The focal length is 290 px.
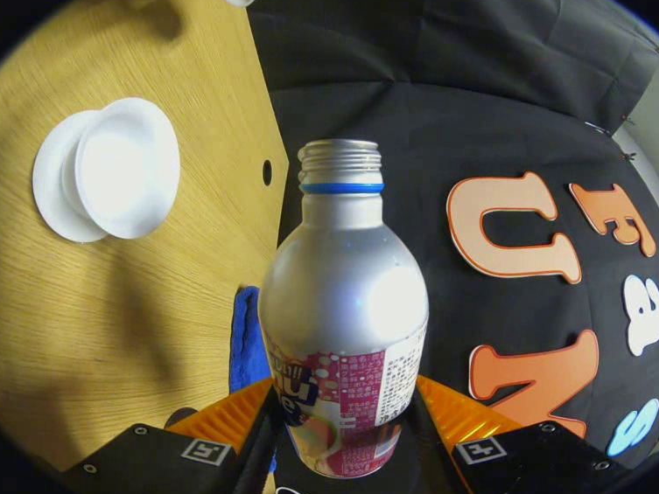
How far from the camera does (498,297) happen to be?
45.5 centimetres

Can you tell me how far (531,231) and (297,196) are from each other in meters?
0.54

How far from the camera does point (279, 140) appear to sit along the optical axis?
2.036 feet

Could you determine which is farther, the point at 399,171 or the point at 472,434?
the point at 399,171

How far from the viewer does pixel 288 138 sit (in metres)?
0.68

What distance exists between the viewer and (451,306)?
0.47 m

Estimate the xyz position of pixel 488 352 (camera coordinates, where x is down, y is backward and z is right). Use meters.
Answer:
(0.213, -0.411, 0.282)

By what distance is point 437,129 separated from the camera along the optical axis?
0.63m

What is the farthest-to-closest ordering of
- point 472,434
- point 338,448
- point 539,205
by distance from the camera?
point 539,205
point 338,448
point 472,434

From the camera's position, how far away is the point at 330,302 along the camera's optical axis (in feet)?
0.26

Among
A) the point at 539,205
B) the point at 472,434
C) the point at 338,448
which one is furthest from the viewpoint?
the point at 539,205

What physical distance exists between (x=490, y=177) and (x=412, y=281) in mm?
631

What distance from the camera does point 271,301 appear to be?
0.293ft

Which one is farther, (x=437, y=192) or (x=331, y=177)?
(x=437, y=192)

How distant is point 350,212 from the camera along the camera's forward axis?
0.09 m

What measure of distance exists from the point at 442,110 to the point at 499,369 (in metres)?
0.71

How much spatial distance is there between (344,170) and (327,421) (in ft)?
0.34

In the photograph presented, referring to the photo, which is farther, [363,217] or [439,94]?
[439,94]

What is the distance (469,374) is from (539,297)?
223 mm

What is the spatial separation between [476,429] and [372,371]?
0.05m

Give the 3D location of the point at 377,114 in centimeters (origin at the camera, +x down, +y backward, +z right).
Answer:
(-39.1, -64.8, 12.1)

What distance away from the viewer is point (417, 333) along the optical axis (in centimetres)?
8.9

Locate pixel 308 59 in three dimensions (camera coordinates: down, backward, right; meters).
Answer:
(-0.528, -0.554, -0.058)
